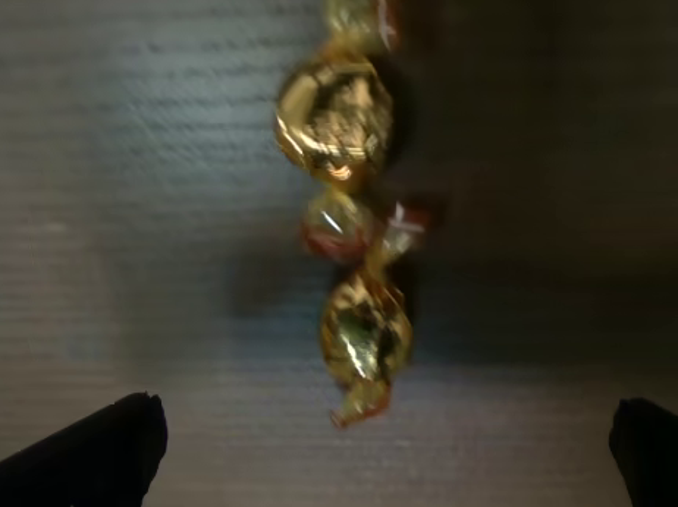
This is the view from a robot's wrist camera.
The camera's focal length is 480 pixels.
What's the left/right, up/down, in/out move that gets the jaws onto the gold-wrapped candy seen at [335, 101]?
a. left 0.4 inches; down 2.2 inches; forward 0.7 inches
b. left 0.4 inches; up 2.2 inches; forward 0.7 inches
b
